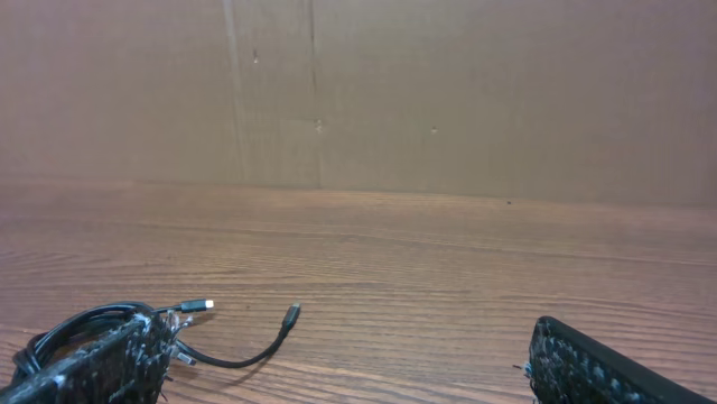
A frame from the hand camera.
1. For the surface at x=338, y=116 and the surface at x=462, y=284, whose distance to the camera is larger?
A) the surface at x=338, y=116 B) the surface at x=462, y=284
A
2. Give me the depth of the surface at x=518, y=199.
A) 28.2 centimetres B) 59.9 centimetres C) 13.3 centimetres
B
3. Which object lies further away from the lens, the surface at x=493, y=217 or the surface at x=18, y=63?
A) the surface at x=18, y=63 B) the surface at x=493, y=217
A
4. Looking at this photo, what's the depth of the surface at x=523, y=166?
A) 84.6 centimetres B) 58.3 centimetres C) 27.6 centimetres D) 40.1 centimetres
B
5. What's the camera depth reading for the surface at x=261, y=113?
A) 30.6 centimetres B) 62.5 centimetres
B
